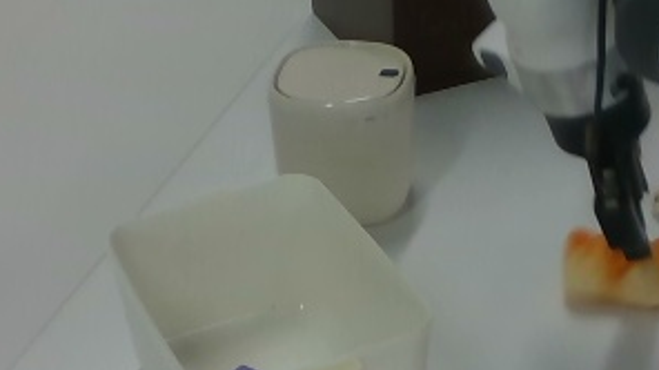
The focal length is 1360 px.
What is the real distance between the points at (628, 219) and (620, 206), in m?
0.02
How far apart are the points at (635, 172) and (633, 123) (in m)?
0.06
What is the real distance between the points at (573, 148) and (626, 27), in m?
0.19
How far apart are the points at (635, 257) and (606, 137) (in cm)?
13.3
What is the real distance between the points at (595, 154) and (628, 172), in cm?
4.7
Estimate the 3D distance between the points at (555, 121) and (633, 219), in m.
0.10
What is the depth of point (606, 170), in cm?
101.3
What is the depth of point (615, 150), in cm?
99.7
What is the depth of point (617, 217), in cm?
100.9
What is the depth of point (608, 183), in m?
1.01
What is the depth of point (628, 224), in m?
1.01
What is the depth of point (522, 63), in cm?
94.9
